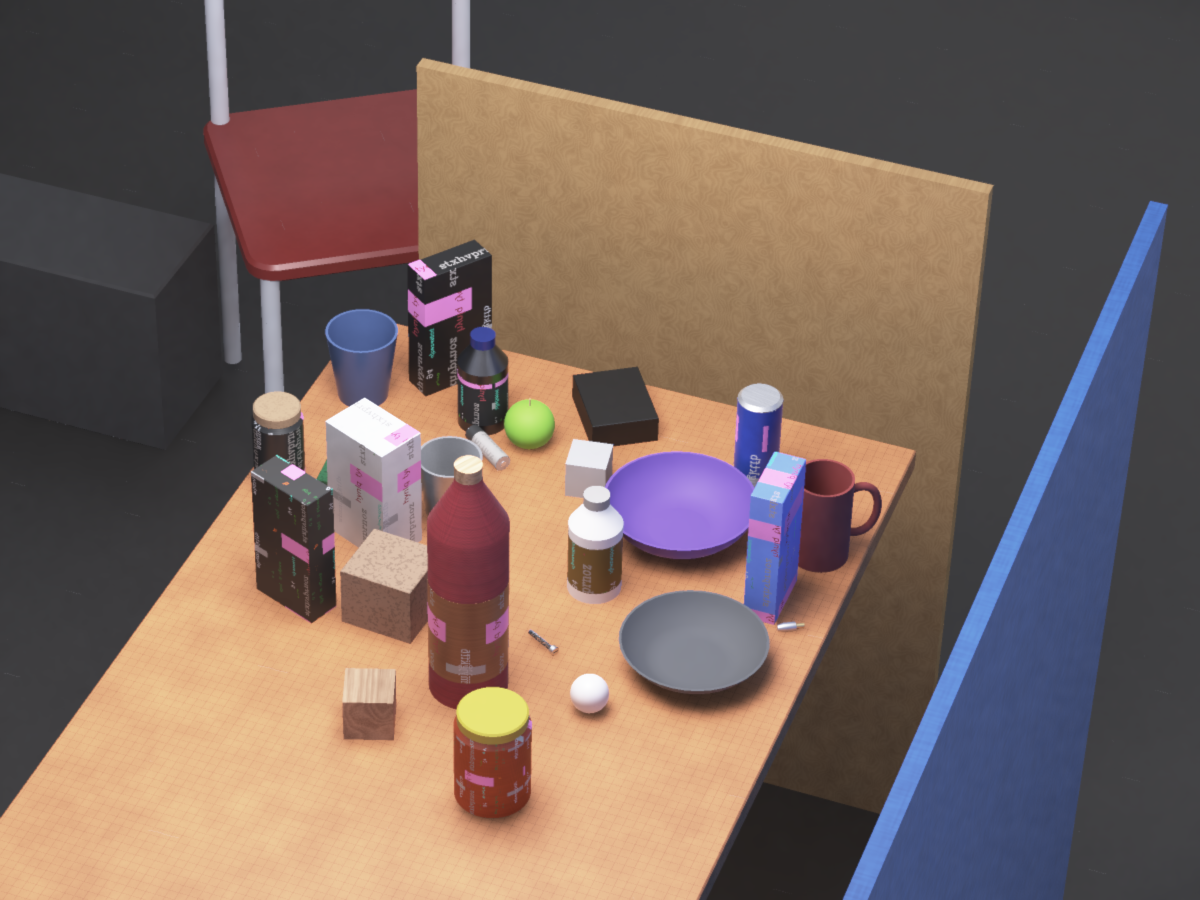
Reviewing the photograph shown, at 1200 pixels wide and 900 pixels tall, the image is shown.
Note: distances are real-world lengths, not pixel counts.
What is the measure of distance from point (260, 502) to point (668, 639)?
0.480m

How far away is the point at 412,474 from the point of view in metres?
3.984

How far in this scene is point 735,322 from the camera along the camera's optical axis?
4.462 m

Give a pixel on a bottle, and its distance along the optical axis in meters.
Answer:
(595, 549), 3.928 meters

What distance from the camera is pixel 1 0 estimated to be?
6.503 metres

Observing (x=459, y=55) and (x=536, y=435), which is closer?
(x=536, y=435)

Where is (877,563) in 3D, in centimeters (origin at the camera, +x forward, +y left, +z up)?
(461.7, -36.5, -14.9)

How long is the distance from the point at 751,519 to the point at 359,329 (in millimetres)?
637

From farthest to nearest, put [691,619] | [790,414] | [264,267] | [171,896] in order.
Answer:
[264,267], [790,414], [691,619], [171,896]

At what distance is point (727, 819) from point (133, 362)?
194.7cm

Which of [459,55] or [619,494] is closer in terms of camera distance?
[619,494]

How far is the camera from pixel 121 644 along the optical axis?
512.4 cm

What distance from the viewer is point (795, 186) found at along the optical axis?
4.304 m

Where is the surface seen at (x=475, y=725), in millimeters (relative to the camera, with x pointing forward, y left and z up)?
(3640, 129, -286)

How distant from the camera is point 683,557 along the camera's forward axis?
4.002 metres

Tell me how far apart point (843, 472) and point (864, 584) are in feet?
2.161

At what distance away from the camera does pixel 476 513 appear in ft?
12.091

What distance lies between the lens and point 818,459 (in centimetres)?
401.3
